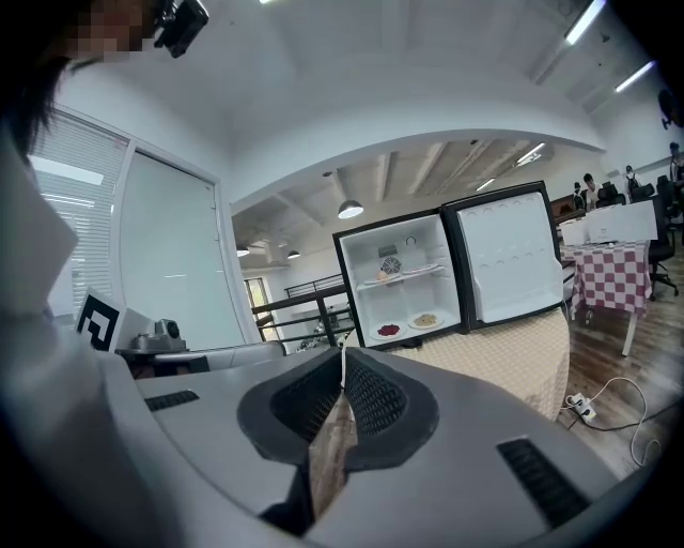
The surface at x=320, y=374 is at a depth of 7.8 centimeters.
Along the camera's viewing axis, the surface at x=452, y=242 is 48.4 centimeters out.
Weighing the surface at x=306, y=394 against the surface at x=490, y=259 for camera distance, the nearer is the surface at x=306, y=394.
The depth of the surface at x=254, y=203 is 171.0 centimeters.
